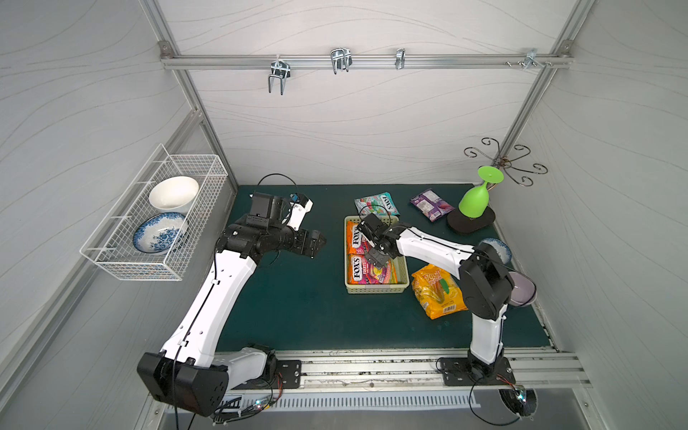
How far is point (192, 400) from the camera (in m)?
0.379
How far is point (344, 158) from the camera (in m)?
1.155
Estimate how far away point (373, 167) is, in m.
1.207
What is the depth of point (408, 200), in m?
1.180
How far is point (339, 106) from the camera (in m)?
0.976
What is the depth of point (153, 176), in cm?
71.0
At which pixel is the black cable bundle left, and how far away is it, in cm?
(225, 413), 69.7 cm
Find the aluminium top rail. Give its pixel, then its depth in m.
(168, 61), 0.785 m
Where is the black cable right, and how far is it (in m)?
(470, 391), 0.663 m
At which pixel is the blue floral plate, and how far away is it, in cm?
(158, 233), 66.1 cm
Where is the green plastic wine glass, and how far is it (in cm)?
(474, 203), 87.3 cm
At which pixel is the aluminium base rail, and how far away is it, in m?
(327, 369), 0.765 m
